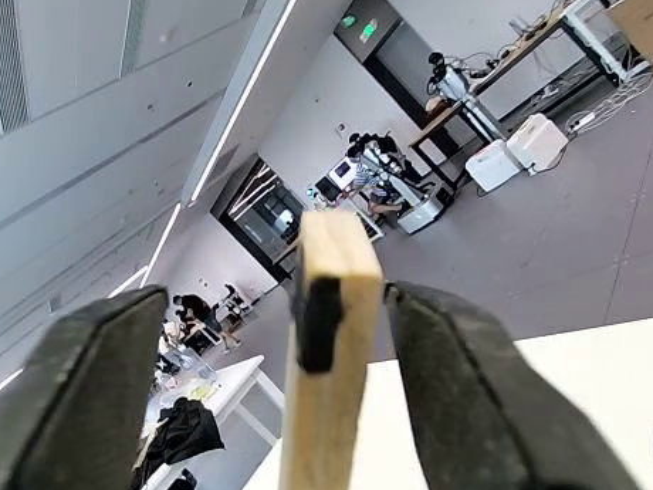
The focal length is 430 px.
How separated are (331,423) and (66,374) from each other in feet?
0.17

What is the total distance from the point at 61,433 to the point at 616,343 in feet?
1.53

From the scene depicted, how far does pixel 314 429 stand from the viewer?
8.9cm

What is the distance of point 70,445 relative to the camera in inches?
2.29

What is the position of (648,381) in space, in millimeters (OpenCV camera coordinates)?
(252, 107, 360)

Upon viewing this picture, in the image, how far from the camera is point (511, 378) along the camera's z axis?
63mm

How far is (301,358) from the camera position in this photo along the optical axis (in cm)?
8.3

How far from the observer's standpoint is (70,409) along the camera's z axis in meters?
0.06

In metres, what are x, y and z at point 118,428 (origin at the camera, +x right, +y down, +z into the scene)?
(-0.036, 0.032, 0.072)

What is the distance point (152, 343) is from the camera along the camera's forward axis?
8.9cm

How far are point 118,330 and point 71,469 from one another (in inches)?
0.88

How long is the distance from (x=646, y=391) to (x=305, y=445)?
0.37m

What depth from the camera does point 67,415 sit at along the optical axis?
0.189ft

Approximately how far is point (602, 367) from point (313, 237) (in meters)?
0.41

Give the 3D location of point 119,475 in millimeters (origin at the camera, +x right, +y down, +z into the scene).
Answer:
(-35, 39, 71)

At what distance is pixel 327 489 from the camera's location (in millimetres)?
98

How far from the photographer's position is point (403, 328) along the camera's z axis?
3.56 inches
